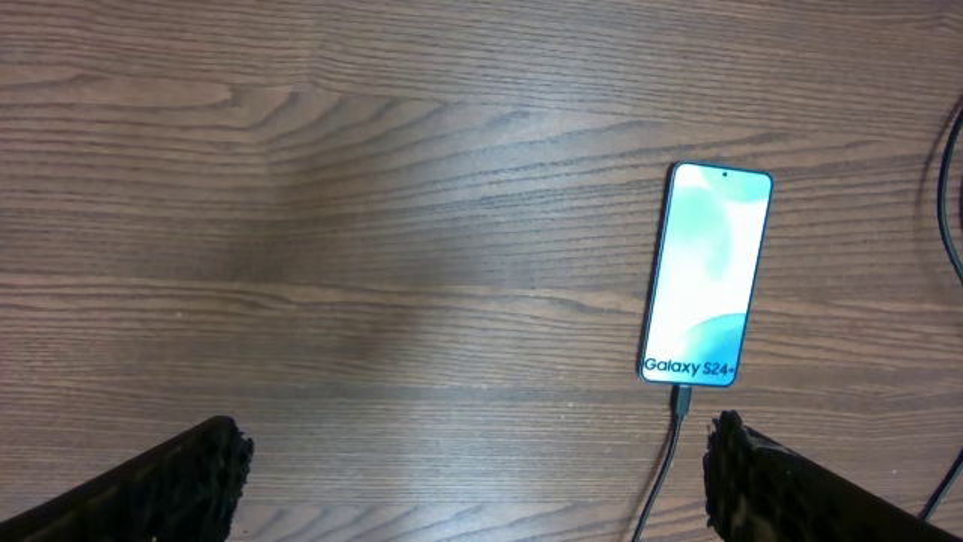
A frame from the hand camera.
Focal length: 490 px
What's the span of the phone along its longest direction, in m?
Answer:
0.154 m.
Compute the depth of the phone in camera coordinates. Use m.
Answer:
0.336 m.
